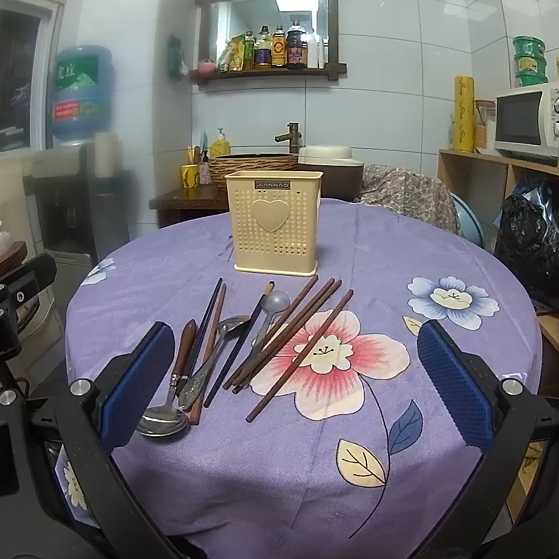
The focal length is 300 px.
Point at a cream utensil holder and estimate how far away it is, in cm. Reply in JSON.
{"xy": [276, 221], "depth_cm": 44.5}
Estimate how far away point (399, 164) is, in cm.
142.3
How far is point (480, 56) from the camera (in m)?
1.101
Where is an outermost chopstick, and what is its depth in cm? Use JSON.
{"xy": [303, 353], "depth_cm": 29.5}
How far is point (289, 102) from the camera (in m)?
1.374
